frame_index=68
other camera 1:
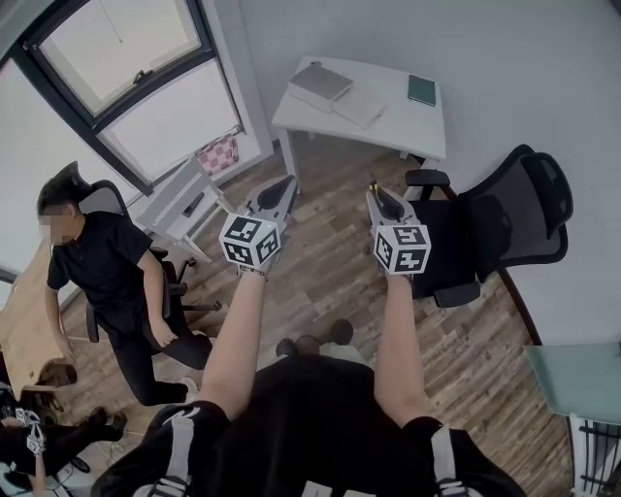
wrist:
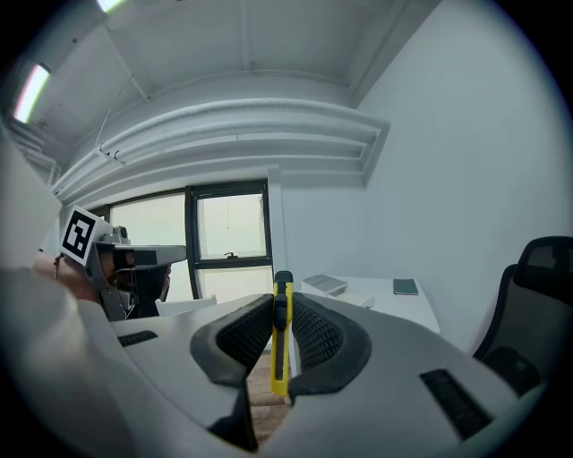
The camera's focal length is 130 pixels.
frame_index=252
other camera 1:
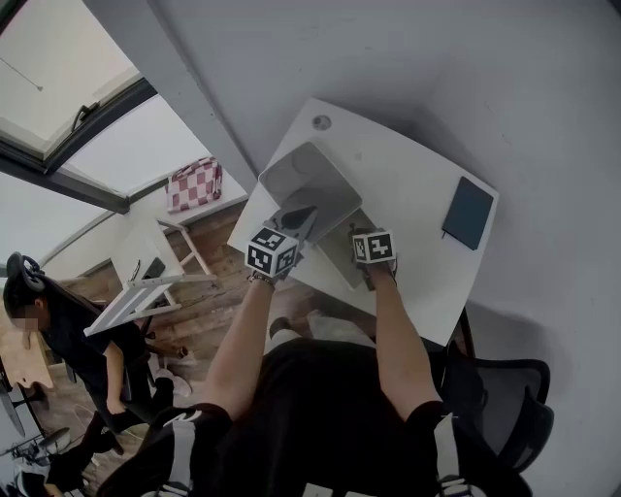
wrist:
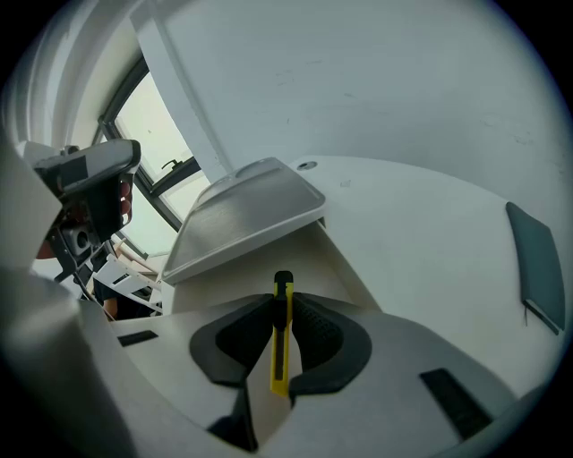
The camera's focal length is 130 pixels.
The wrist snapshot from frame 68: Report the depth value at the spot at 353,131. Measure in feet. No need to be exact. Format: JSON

{"value_ft": 3}

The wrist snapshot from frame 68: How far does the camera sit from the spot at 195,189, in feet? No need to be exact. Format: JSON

{"value_ft": 4}

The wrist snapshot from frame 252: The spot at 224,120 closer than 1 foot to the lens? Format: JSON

{"value": false}

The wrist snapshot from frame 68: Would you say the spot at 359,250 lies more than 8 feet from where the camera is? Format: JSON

{"value": false}

